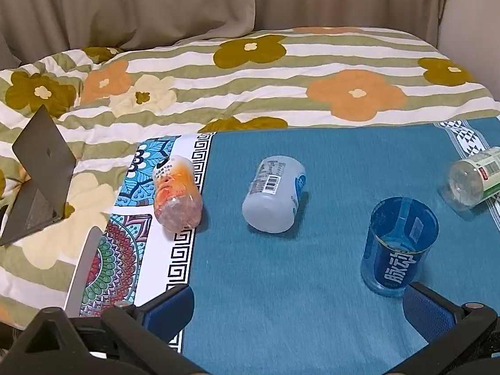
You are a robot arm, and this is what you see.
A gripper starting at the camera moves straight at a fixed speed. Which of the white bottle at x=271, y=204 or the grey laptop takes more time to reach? the grey laptop
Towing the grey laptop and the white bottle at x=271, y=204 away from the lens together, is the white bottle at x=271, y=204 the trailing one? yes
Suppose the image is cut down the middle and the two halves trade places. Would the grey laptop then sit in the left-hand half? no
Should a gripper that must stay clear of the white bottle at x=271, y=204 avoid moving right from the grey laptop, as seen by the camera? yes
